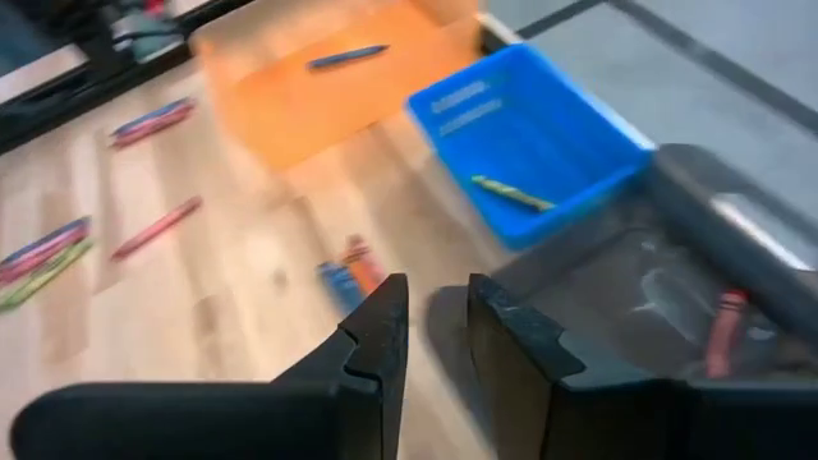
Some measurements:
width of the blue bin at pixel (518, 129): 117 millimetres.
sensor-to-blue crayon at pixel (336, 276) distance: 328 millimetres.
